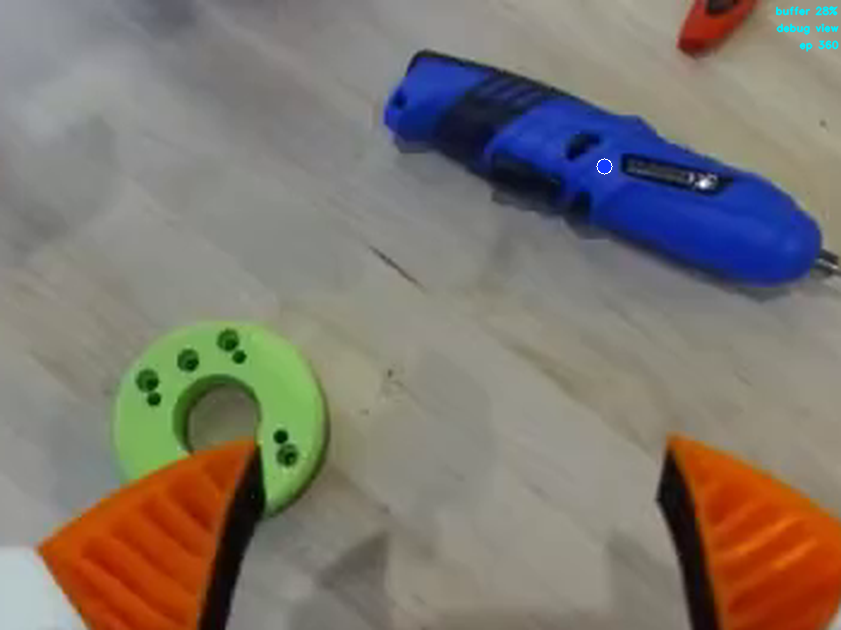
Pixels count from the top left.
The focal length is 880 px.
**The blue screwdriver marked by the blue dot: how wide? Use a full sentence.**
In reality, the blue screwdriver marked by the blue dot is 5.0 cm wide.

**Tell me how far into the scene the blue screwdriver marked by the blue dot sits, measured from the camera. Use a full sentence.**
The blue screwdriver marked by the blue dot appears at a camera distance of 37.0 cm.

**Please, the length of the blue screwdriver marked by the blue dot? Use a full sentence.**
Along its longest axis, the blue screwdriver marked by the blue dot measures 19.6 cm.

